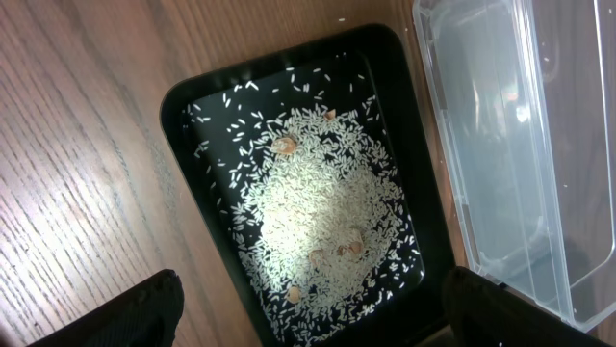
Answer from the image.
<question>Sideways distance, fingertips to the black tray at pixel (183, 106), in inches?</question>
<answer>left: 3.7 in</answer>
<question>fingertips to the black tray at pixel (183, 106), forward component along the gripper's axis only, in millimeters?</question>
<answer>158 mm</answer>
